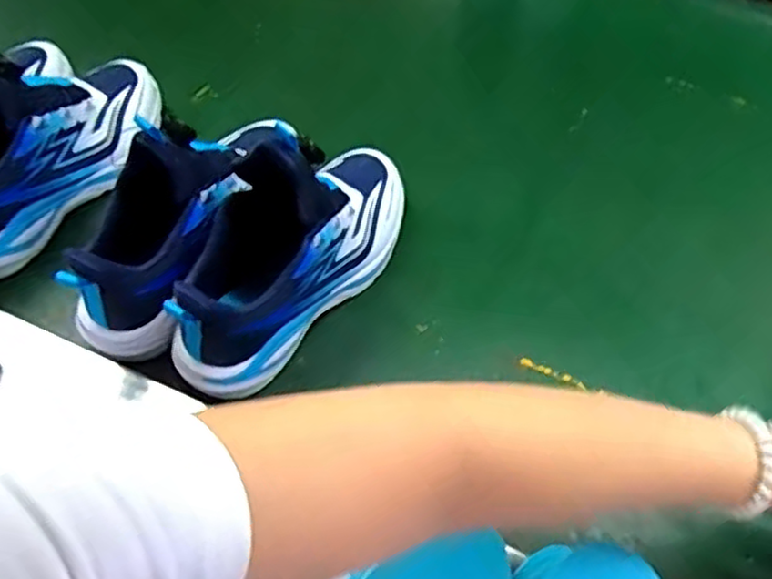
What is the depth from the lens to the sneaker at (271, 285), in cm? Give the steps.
Opposite edges: (360, 147), (234, 399)
Real size across the view ≈ 22.8 cm
Apparent size = √((360 - 234)² + (399 - 147)²) = 282 px
Focal length ≈ 700 px
Distance = focal length · real size / apparent size = 700 · 22.8 / 282 = 56.6 cm
